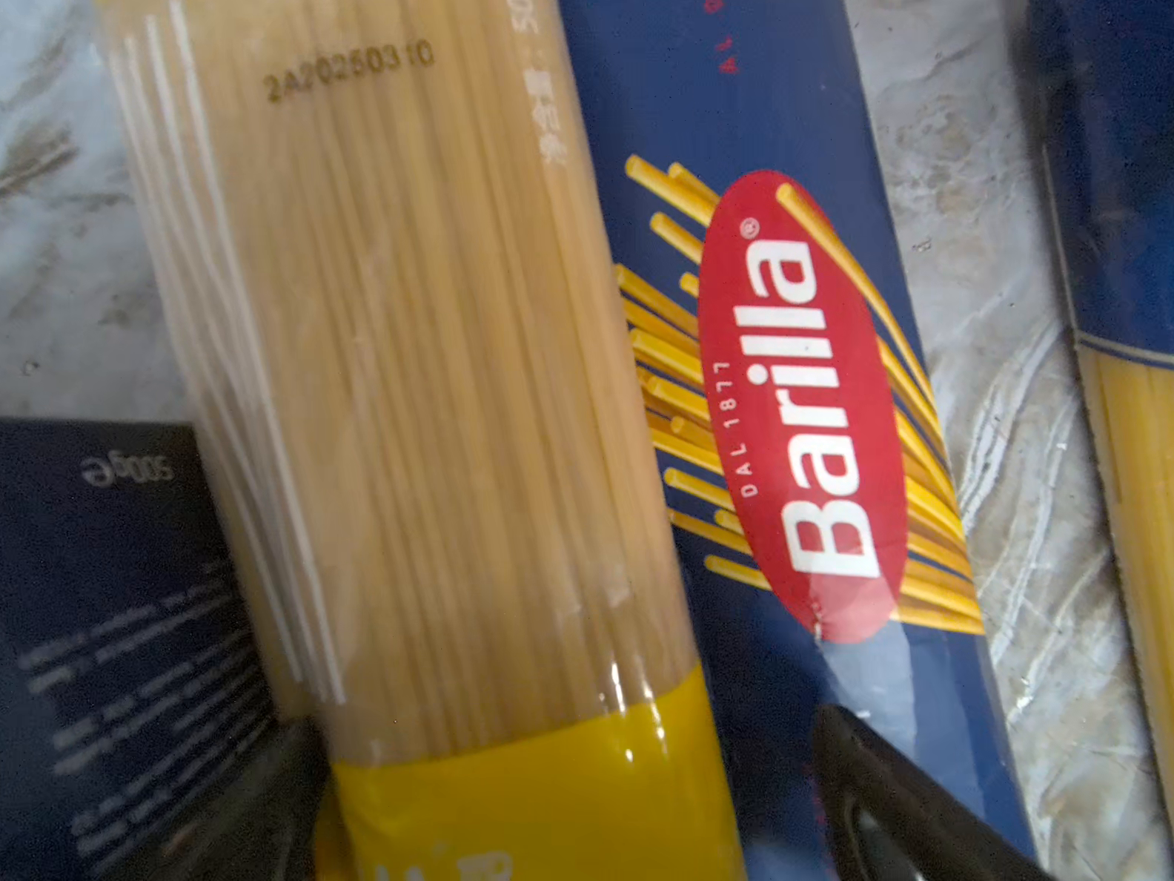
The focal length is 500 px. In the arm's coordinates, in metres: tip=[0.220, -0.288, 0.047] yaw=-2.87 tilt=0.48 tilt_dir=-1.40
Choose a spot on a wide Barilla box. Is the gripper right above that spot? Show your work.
Wide Barilla box: pixel (780, 366)
Where the gripper would land: (567, 735)
Gap right in the picture ~ 0.039 m
Gap up in the picture ~ 0.065 m
Picture right, in the arm's axes = (cos(yaw), sin(yaw)) = (cos(-2.87), sin(-2.87)) = (-0.963, -0.268)
Picture up, in the arm's axes = (-sin(yaw), cos(yaw)) = (0.268, -0.963)
Move = gap right * picture right + gap up * picture up = 0.039 * (-0.963, -0.268) + 0.065 * (0.268, -0.963) = (-0.020, -0.073) m
Target = tip + move = (0.220, -0.288) + (-0.020, -0.073) = (0.200, -0.361) m
Length of the move = sqrt((-0.020)**2 + (-0.073)**2) = 0.076 m
Lined up (within 0.02 m)? 0.076 >= 0.02, so no
